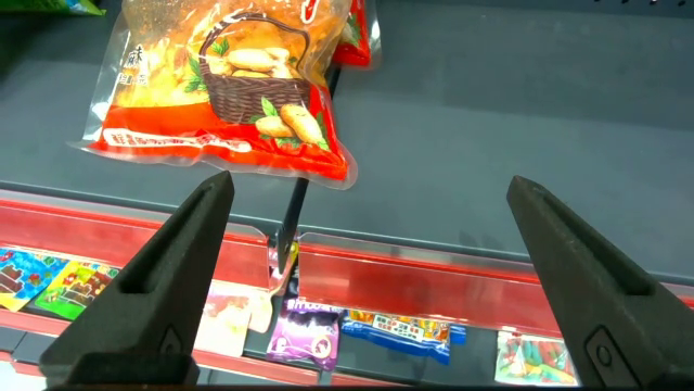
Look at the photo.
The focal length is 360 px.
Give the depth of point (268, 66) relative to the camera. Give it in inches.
It's about 7.9 inches away.
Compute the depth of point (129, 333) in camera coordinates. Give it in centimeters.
Its depth is about 6.9 centimeters.
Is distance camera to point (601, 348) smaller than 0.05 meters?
no
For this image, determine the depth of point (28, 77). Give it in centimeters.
About 28.5 centimeters from the camera.
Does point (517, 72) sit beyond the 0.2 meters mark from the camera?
yes
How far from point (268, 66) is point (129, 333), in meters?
Close to 0.166 meters.
